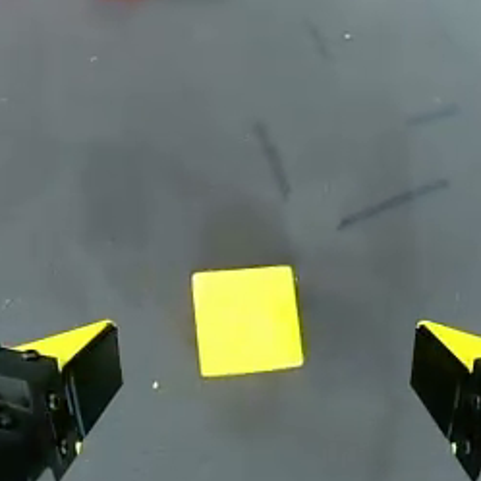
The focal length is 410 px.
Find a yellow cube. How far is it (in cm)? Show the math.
Pixel: (250, 333)
Edge pixels: (195, 325), (297, 316)
Size in the image = sqrt((297 - 195)**2 + (325 - 316)**2) = 102 px
True size ~ 2.9 cm
Distance from the camera = focal length * true size / size in the image = 410 * 2.9 / 102 = 11.7 cm
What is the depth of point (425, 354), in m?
0.095
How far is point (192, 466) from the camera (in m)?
0.115
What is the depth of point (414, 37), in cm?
20.8
